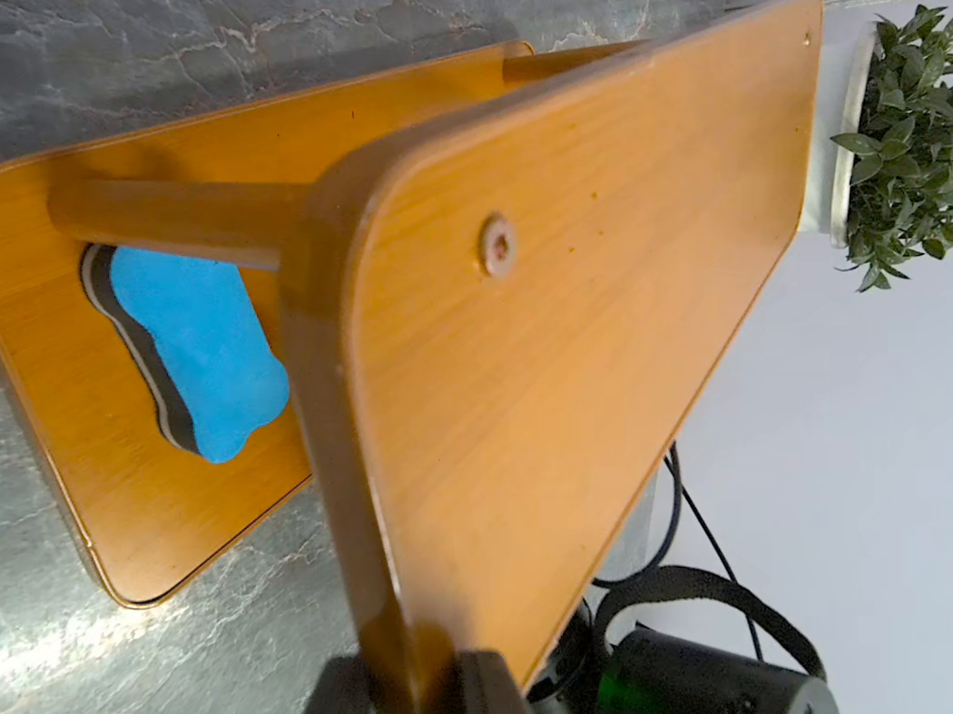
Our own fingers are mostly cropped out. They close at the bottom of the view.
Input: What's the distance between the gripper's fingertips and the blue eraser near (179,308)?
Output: 11.2 cm.
